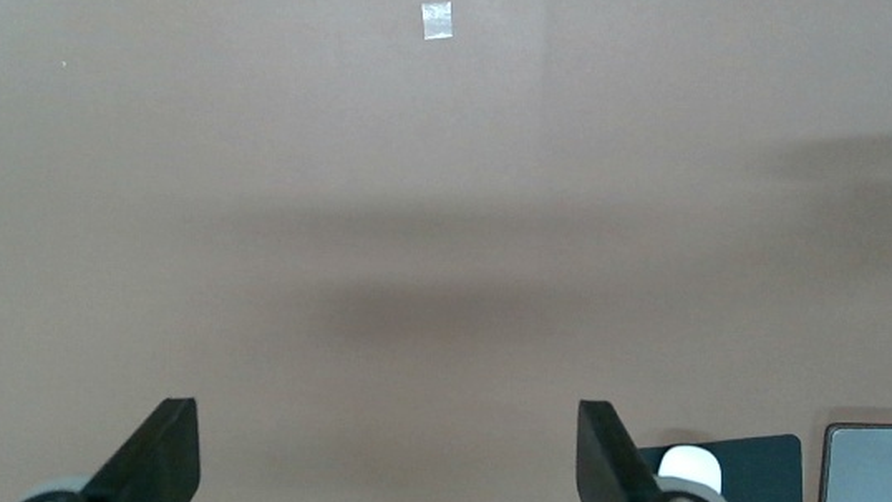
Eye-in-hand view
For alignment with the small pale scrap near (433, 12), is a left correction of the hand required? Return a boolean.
False

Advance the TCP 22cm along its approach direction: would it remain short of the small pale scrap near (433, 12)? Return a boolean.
True

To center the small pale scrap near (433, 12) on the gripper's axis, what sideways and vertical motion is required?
Right: 1.3cm, up: 16.5cm

